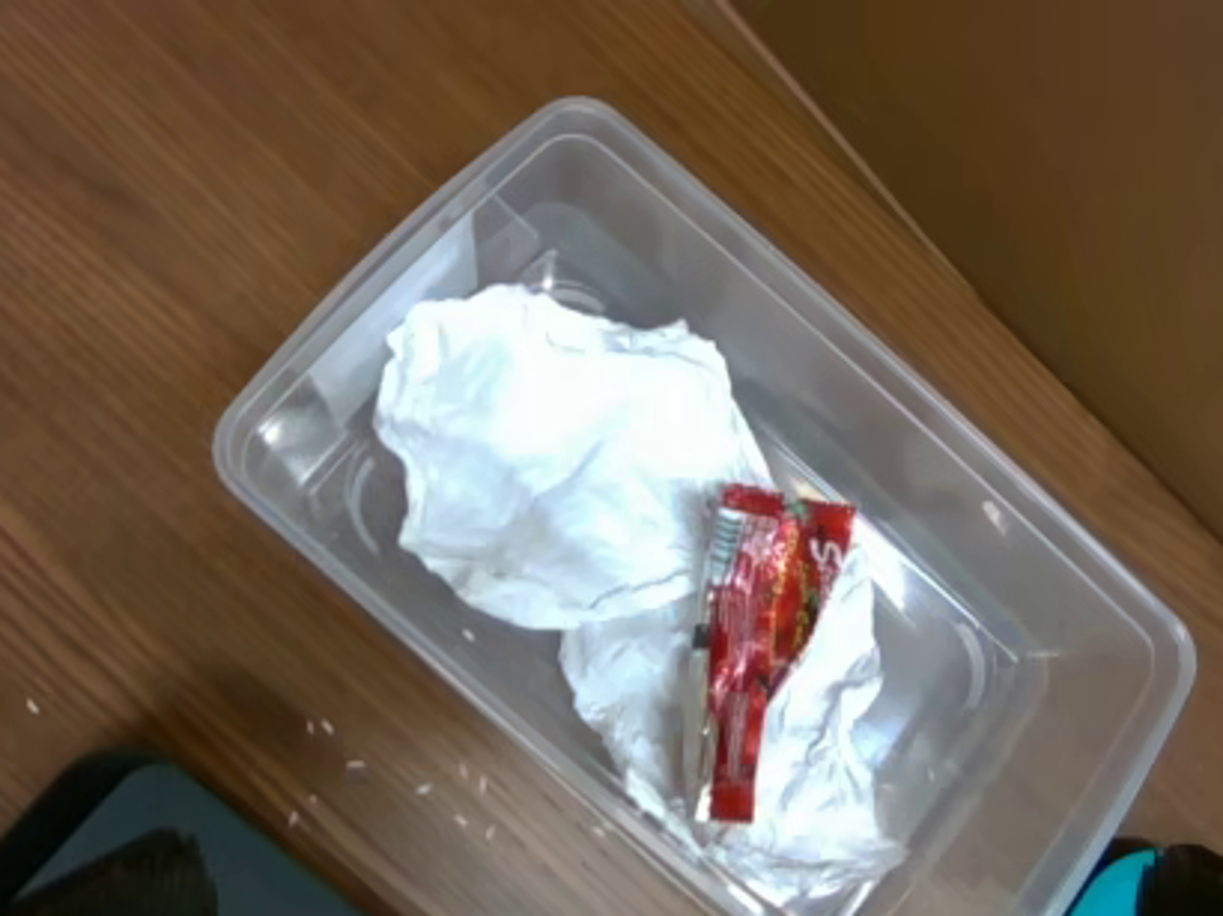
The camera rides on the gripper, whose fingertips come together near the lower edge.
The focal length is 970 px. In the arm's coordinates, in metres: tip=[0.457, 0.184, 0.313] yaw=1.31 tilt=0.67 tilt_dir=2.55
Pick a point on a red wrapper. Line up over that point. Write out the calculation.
Red wrapper: pixel (780, 538)
Spot straight below the gripper: (485, 747)
Offset right in the image ≈ 0.113 m
Offset up in the image ≈ 0.085 m
Image right, in the arm's axes = (cos(yaw), sin(yaw)) = (cos(1.31), sin(1.31)) = (0.258, 0.966)
Image up, in the arm's axes = (-sin(yaw), cos(yaw)) = (-0.966, 0.258)
Move = offset right × image right + offset up × image up = 0.113 × (0.258, 0.966) + 0.085 × (-0.966, 0.258) = (-0.053, 0.131) m
Goal = tip + move = (0.457, 0.184) + (-0.053, 0.131) = (0.404, 0.315) m
Distance to move = √((-0.053)² + 0.131²) = 0.141 m
Lined up already (within 0.02 m)? 0.141 ≥ 0.02, so no
